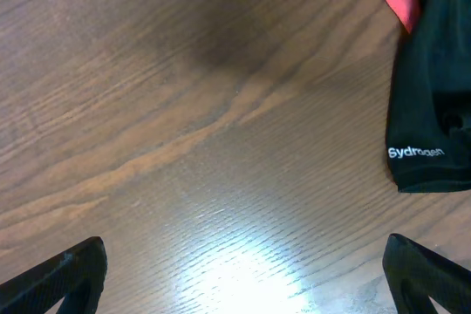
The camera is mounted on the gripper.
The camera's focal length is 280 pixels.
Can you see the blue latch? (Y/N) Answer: N
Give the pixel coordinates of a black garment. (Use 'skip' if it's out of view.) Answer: <454, 96>
